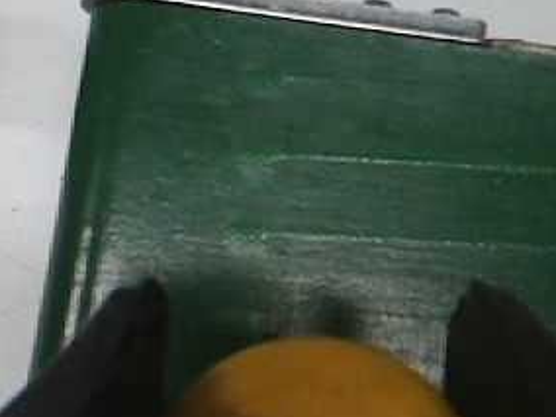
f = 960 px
depth to the spot at (x=42, y=167) - 0.252 metres
the spot at (x=108, y=145) depth from viewpoint - 0.184 metres
Euclidean the spot at (x=282, y=414)–the spot at (x=108, y=145) - 0.087 metres
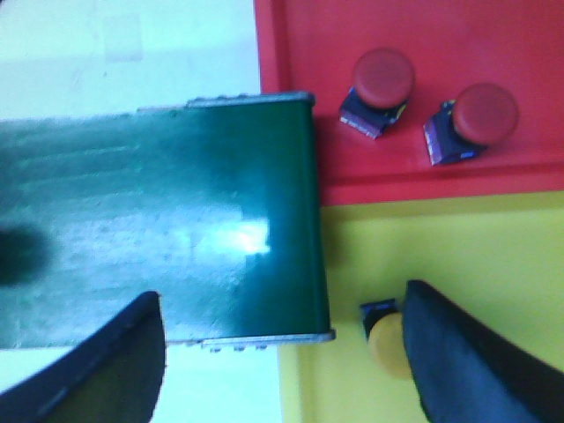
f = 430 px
depth to the spot at (x=484, y=93) - 0.264 metres
the spot at (x=33, y=200) depth from viewpoint - 0.274 metres
Euclidean the spot at (x=226, y=55)–the spot at (x=484, y=93) - 0.197 metres
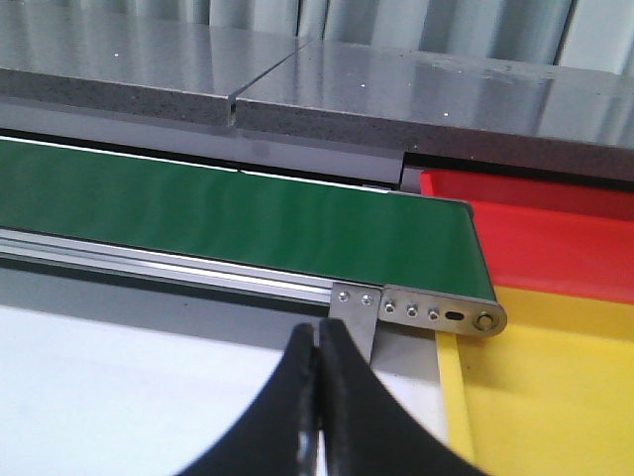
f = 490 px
depth to the spot at (x=102, y=401) - 0.310 metres
the spot at (x=315, y=280) depth from viewpoint - 0.328 metres
Euclidean the spot at (x=606, y=52)–the spot at (x=440, y=182) - 0.732 metres
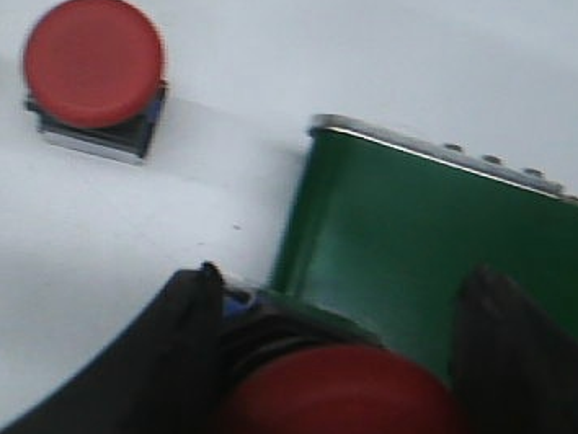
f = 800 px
depth to the spot at (x=518, y=402) - 0.098 metres
the spot at (x=180, y=315) depth from viewpoint - 0.110 metres
Euclidean the spot at (x=0, y=271)–the spot at (x=115, y=405) - 0.218 metres
